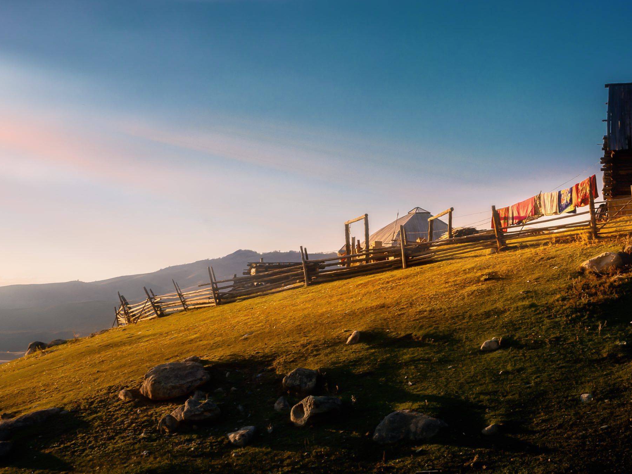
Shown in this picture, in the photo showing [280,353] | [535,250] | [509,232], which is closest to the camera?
[280,353]

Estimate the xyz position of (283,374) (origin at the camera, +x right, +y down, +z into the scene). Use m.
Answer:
(-0.75, 3.31, 11.62)

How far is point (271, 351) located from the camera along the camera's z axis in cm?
1319

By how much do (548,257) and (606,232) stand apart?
322 cm

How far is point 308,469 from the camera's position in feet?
25.8

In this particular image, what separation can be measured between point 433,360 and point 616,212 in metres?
18.2

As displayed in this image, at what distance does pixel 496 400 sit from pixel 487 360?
1.65 m

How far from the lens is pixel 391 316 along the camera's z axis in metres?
14.0

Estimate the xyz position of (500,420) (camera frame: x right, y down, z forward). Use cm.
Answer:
(320, 319, 794)

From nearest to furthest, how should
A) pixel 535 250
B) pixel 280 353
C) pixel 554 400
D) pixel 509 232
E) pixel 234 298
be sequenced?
1. pixel 554 400
2. pixel 280 353
3. pixel 535 250
4. pixel 509 232
5. pixel 234 298

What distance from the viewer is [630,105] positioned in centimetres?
2347

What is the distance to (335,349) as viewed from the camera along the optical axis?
40.8ft

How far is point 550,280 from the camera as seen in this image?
1377 cm

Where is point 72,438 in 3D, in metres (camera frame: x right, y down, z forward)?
(-5.09, 4.30, 10.72)

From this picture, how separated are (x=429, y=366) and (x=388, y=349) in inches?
56.8

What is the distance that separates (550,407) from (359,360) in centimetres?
459

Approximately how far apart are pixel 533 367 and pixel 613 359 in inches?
61.0

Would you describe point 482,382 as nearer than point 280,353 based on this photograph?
Yes

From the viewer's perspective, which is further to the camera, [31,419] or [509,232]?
[509,232]

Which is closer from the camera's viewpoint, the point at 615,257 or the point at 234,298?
the point at 615,257

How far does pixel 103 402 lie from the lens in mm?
12184

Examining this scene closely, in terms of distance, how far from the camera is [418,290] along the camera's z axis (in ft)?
53.9

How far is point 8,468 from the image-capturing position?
9.98 meters
